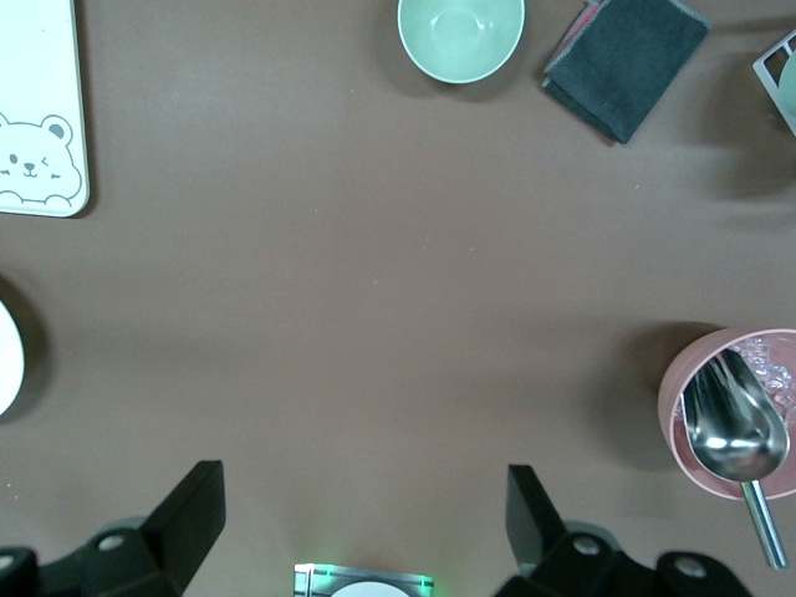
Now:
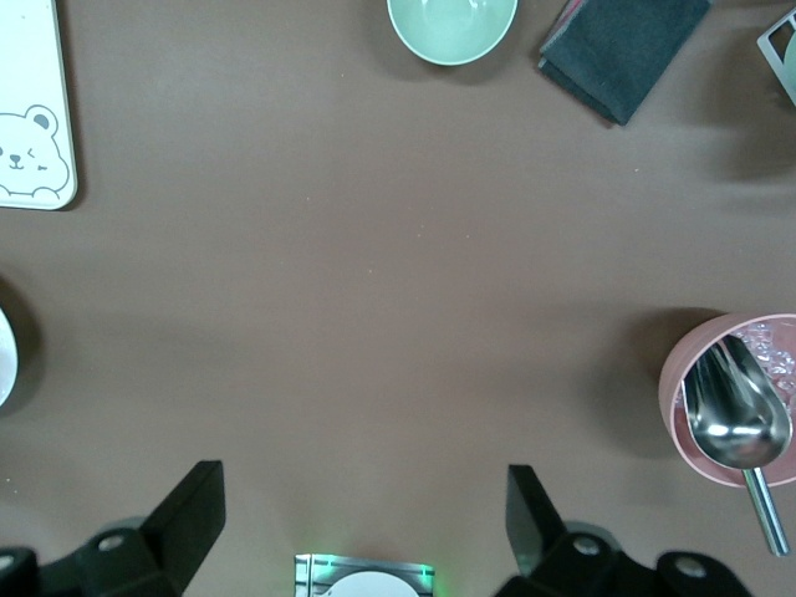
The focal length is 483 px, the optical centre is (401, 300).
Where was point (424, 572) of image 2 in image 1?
[423, 583]
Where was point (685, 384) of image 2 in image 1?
[684, 397]
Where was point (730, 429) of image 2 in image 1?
[728, 442]
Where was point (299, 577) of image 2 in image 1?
[298, 587]
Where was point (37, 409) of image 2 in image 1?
[41, 415]
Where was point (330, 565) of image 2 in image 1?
[329, 575]
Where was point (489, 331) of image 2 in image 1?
[491, 342]
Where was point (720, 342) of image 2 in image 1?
[718, 356]
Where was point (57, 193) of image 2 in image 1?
[69, 201]
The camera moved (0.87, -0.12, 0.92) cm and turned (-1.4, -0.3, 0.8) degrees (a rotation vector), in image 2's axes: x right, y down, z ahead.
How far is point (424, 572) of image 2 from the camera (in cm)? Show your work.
Same point in image 1: (423, 583)
Lens distortion: small
Without the rotation = (423, 583) rotated by (1.4, 0.3, -0.8) degrees = (429, 567)
Shift in x = 429 - 424 = 5 px, too small to triangulate
Depth by eye ≈ 66.5 cm
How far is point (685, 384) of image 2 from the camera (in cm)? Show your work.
Same point in image 1: (684, 397)
Lens distortion: small
Without the rotation = (684, 397) rotated by (1.4, 0.3, -0.8) degrees = (687, 381)
Shift in y = 381 - 384 = -3 px, too small to triangulate
Depth by eye ≈ 52.2 cm
